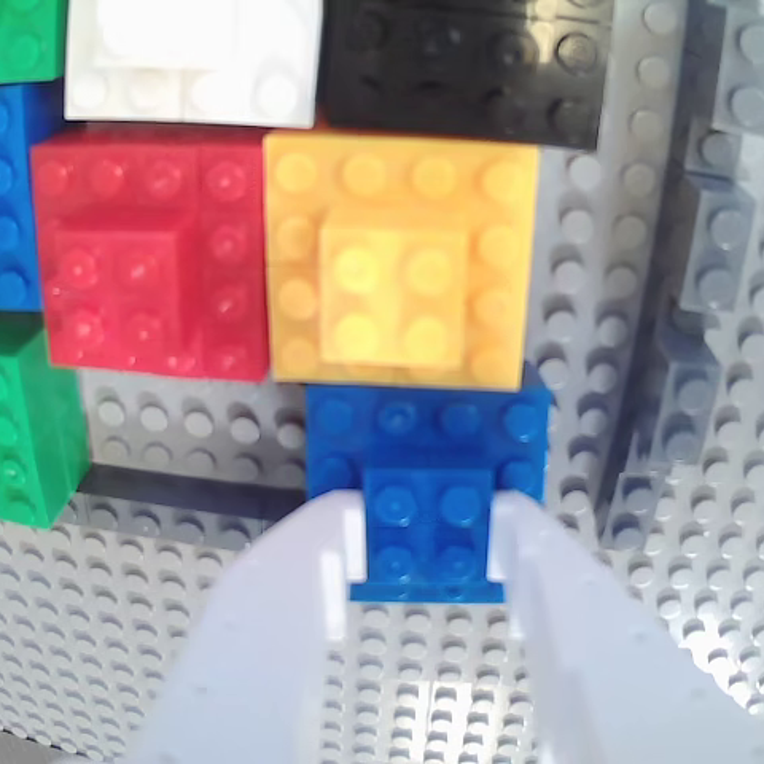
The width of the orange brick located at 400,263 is 3.2 cm.
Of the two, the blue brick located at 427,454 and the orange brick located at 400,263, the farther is the blue brick.
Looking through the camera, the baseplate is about 14.7 cm away.
